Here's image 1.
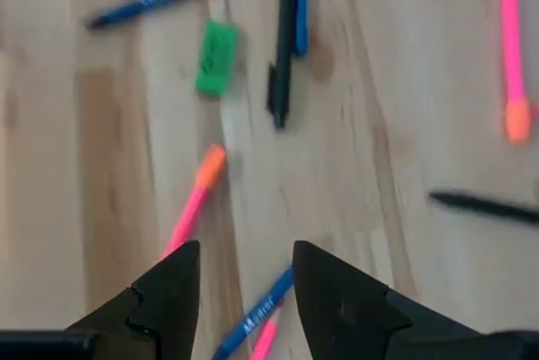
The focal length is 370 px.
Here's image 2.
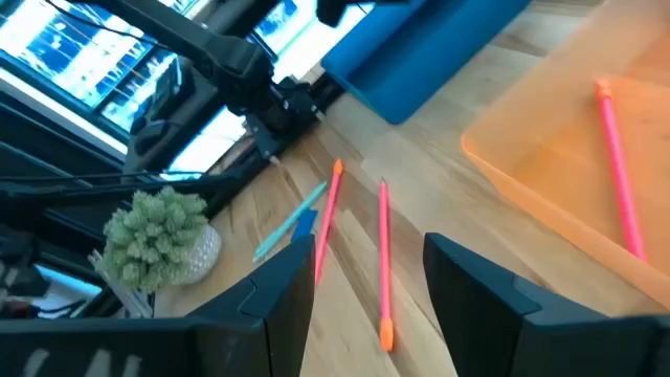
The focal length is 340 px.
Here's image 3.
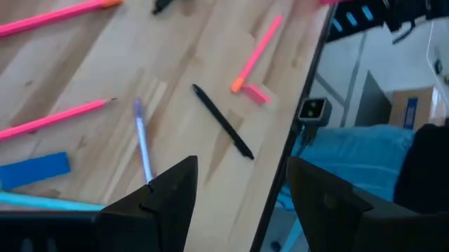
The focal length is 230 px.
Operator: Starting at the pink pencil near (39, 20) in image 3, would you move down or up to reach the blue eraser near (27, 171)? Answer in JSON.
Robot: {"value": "down"}
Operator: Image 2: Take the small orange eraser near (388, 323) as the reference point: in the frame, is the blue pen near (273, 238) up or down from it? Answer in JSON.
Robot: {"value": "up"}
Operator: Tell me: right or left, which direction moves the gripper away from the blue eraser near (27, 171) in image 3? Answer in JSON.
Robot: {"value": "right"}
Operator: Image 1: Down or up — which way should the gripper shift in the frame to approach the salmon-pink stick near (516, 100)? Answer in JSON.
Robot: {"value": "up"}
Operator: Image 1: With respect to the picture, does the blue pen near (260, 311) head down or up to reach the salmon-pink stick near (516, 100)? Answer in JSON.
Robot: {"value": "up"}
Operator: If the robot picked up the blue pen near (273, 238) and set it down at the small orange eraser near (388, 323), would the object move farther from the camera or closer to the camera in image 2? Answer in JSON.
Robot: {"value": "closer"}
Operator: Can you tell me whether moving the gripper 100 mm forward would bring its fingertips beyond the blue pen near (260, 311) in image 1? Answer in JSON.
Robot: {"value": true}
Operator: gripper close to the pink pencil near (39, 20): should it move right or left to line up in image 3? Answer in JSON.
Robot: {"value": "left"}
